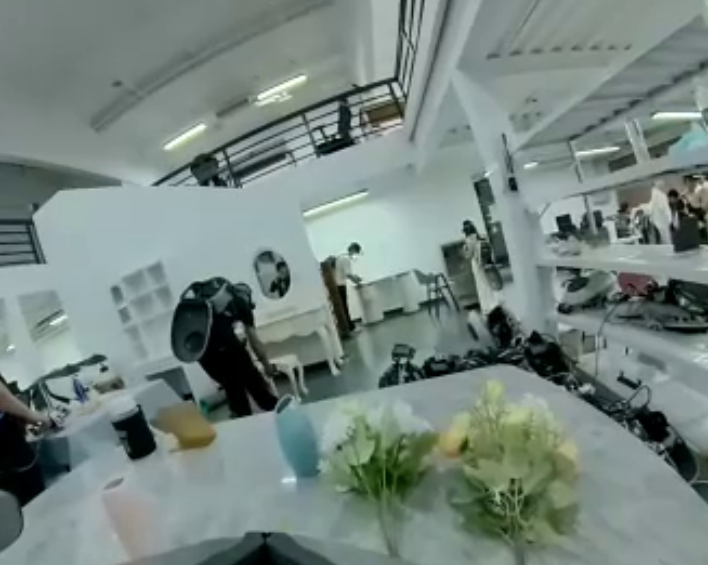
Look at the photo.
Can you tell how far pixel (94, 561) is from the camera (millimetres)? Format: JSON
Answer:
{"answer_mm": 248}
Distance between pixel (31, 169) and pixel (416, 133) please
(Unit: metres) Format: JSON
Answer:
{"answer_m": 6.229}
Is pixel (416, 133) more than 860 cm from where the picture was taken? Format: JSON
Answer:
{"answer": false}
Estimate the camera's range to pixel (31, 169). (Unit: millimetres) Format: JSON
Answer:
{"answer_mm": 4093}
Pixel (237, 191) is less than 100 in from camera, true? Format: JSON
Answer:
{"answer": false}
